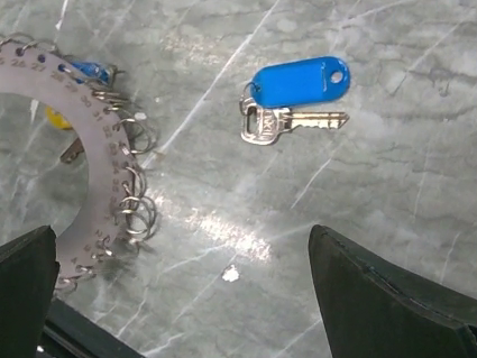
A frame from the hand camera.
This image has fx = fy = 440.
**Question:** How far are the tips of the gripper jaws from the blue plastic tag at (295,94), in cm? Format: JSON
**Answer:** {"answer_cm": 10.8}

